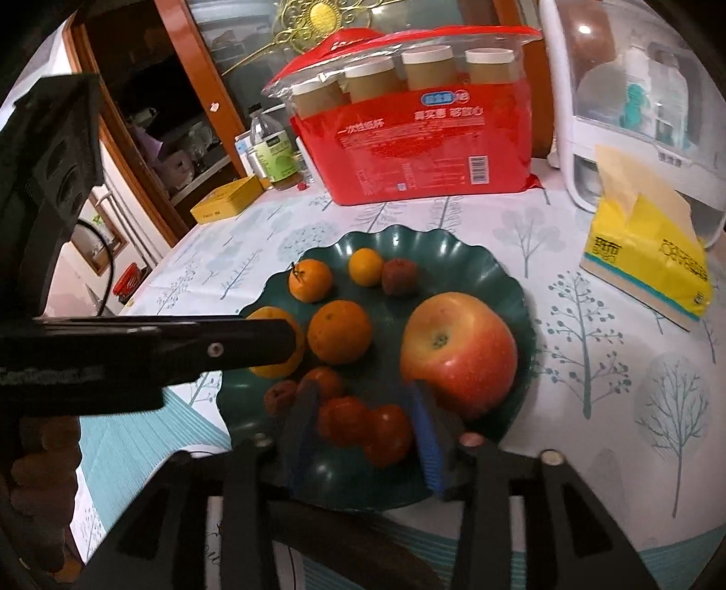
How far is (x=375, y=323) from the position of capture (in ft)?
0.722

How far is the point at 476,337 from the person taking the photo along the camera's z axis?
0.120m

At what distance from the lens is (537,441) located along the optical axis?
0.414ft

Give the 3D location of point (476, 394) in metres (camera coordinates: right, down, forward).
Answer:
(0.053, 0.046, 0.117)

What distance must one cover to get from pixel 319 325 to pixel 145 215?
4.749ft

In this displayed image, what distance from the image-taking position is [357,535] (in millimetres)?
101

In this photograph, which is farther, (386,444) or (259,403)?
(259,403)

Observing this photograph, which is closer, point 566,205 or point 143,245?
point 566,205

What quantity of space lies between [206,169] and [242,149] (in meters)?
1.011

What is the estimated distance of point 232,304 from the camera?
31.4 centimetres

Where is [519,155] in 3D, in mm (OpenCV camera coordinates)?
(181, -167, 262)

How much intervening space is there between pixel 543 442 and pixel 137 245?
1745 mm

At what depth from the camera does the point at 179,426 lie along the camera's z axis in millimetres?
209

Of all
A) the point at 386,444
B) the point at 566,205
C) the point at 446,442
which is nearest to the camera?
the point at 446,442

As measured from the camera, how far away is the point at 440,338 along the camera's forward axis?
5.33 inches

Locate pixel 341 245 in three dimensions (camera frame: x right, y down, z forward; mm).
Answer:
(-22, -49, 279)

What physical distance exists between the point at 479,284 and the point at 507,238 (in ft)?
0.288

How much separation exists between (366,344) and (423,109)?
0.246 meters

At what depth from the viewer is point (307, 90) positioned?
0.826 ft

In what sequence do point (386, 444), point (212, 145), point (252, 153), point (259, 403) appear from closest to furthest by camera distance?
point (386, 444), point (259, 403), point (252, 153), point (212, 145)

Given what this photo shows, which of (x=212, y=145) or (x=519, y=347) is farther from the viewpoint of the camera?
(x=212, y=145)

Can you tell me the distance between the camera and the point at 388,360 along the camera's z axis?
193 mm

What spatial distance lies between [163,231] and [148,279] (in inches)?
31.66
